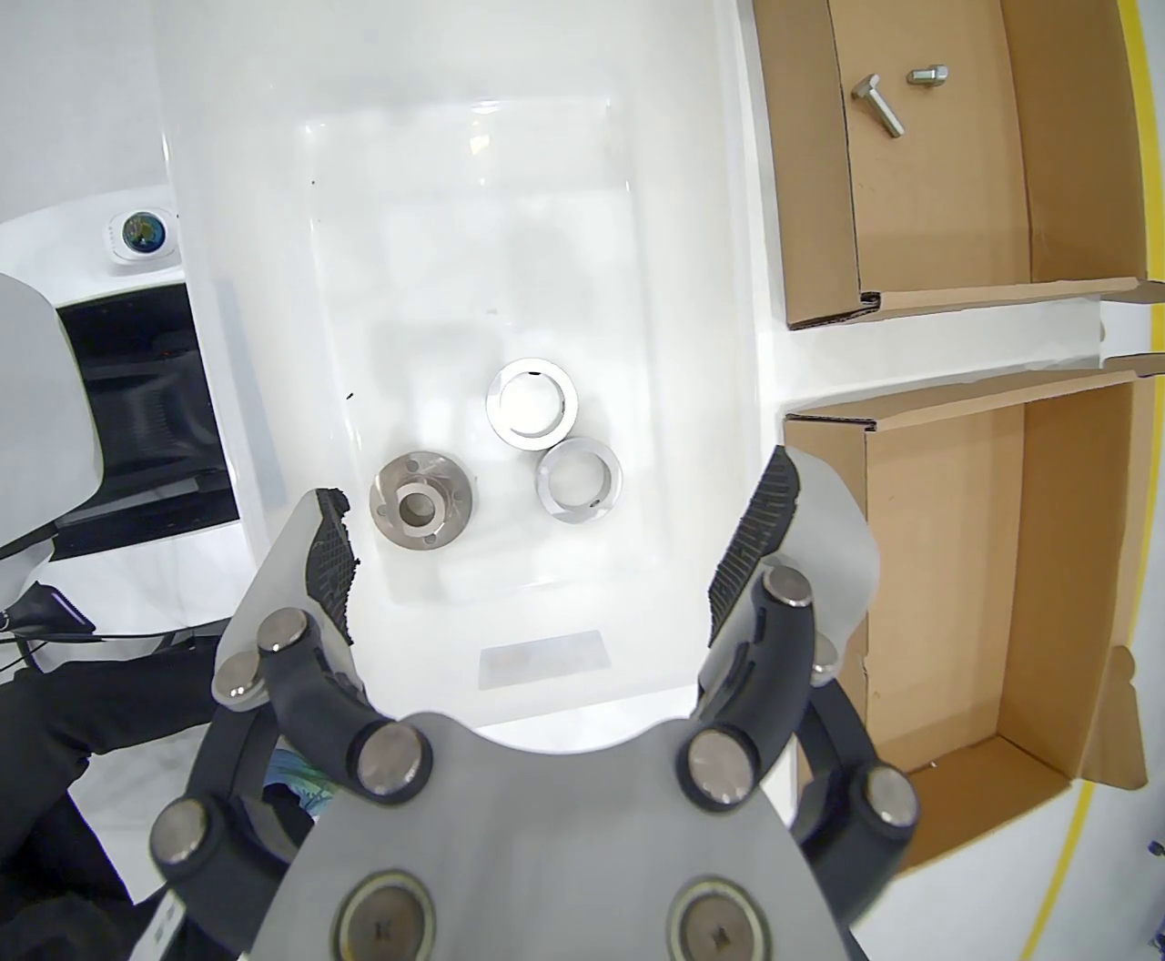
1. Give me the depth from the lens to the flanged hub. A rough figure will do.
Maybe 10 inches.
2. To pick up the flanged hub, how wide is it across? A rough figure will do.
Somewhere near 2 inches.
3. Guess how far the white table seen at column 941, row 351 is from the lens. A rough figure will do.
Estimated at 11 inches.
